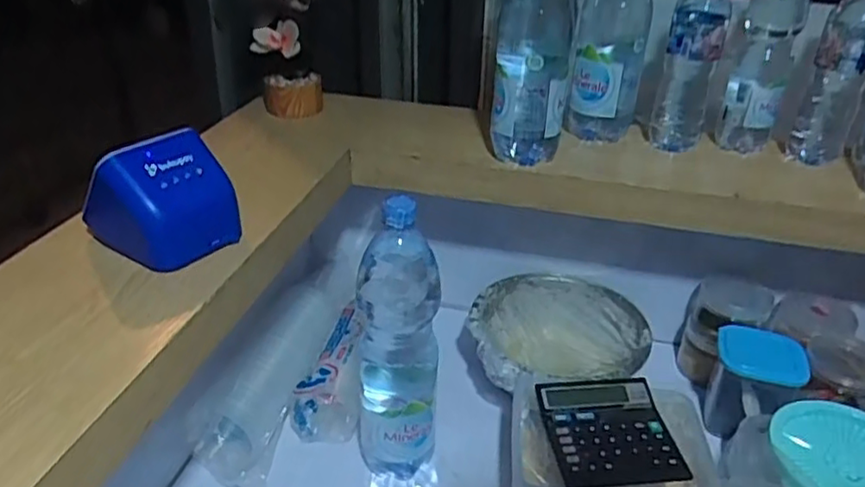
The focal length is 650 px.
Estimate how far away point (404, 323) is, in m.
0.638
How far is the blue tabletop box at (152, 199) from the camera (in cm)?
58.6
